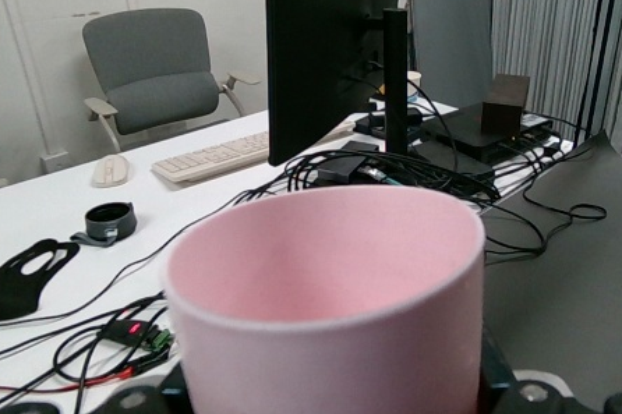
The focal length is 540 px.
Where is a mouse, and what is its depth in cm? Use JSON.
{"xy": [112, 169], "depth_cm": 106.0}
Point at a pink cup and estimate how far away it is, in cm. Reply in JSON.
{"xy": [327, 305], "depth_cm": 15.5}
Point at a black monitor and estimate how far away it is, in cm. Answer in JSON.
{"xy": [329, 27], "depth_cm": 82.1}
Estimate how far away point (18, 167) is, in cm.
199.1
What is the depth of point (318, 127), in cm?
86.4
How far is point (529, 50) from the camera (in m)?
2.481
